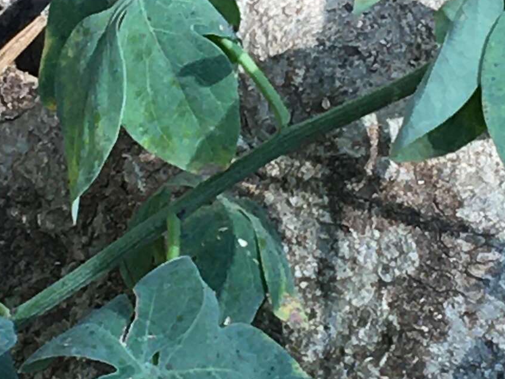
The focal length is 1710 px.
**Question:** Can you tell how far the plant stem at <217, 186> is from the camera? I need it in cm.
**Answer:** 57.6

